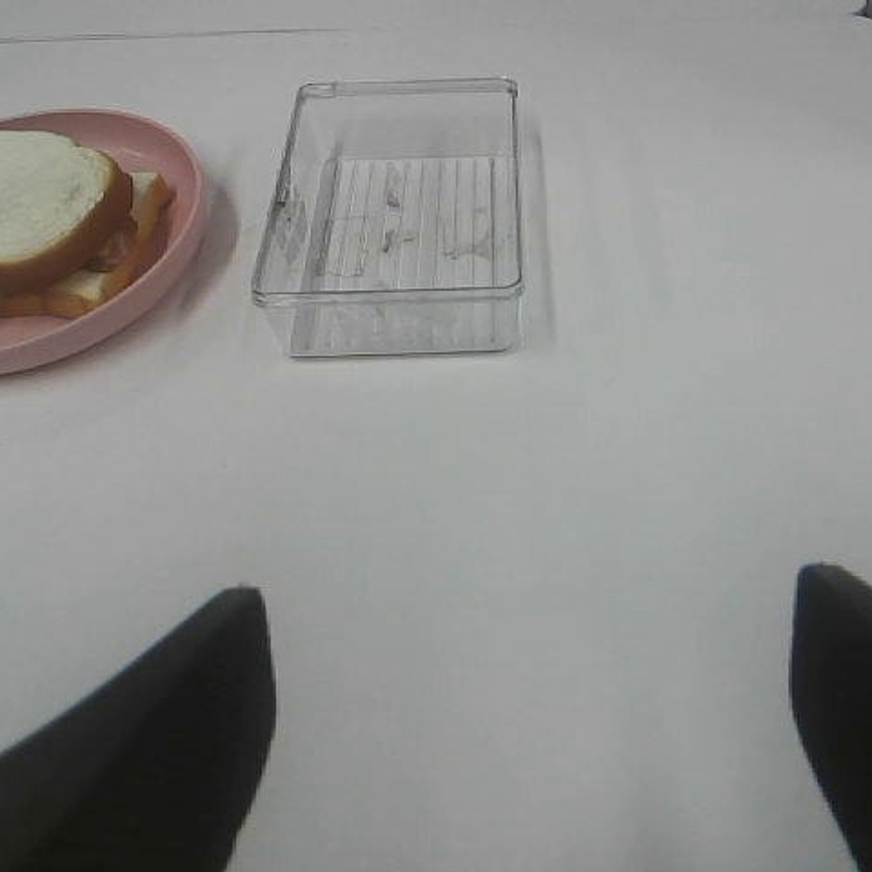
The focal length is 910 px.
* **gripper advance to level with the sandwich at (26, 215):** 0.376 m
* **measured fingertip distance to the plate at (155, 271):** 0.415 m
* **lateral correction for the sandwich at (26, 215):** Left 0.244 m
